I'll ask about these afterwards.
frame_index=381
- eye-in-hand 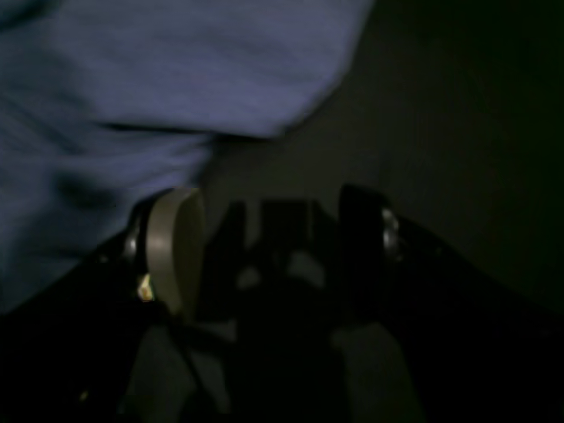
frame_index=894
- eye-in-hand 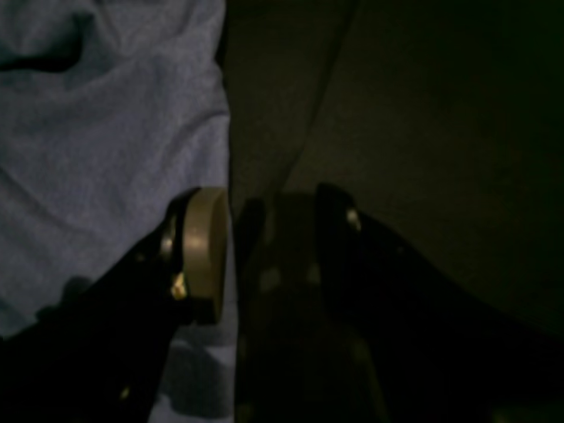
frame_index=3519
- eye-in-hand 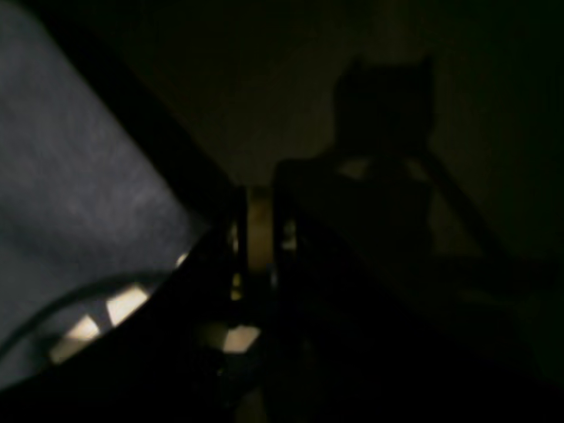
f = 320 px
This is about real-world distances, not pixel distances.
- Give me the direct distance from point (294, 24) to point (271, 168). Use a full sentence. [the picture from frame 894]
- The distance separating point (294, 24) and point (271, 168) is roughly 12.4 cm.
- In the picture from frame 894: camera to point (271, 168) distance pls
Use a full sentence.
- In camera coordinates, point (271, 168) has a depth of 22.6 cm.
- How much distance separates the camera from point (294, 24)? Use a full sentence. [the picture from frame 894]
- Seen from the camera, point (294, 24) lies at a depth of 25.7 cm.
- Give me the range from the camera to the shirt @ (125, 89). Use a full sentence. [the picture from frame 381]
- The camera sees the shirt @ (125, 89) at a depth of 23.0 cm.
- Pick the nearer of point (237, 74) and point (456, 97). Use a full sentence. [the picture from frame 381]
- In the comparison between point (237, 74) and point (456, 97), the closer to the camera is point (237, 74).
